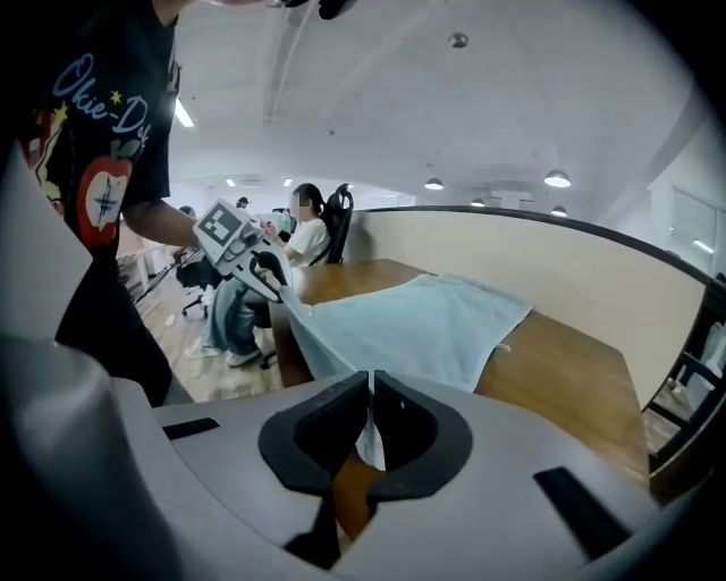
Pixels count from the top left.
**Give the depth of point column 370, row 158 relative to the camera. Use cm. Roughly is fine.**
From where the picture was taken, point column 370, row 158 is about 392 cm away.

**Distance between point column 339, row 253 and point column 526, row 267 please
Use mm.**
The segment joining point column 339, row 253 and point column 526, row 267 has a length of 874 mm.

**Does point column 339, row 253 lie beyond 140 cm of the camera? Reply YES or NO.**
NO.

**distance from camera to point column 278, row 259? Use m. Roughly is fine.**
Point column 278, row 259 sits 0.29 m from the camera.

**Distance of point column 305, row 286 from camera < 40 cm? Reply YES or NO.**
NO.

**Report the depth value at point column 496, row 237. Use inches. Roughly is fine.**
Measured from the camera, point column 496, row 237 is 18 in away.

